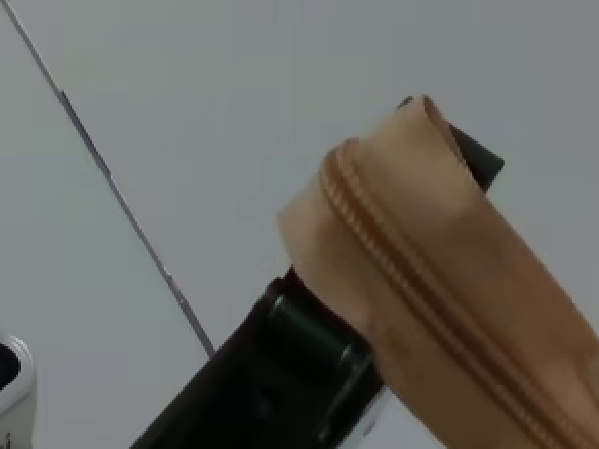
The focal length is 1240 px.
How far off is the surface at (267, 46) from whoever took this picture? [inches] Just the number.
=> 26.9
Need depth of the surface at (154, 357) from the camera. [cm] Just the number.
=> 70.0
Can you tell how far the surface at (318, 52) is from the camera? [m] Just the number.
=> 0.688
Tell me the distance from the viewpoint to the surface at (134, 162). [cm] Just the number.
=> 68.3
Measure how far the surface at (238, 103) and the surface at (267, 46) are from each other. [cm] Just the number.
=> 3.6
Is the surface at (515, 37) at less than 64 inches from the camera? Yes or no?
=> Yes.
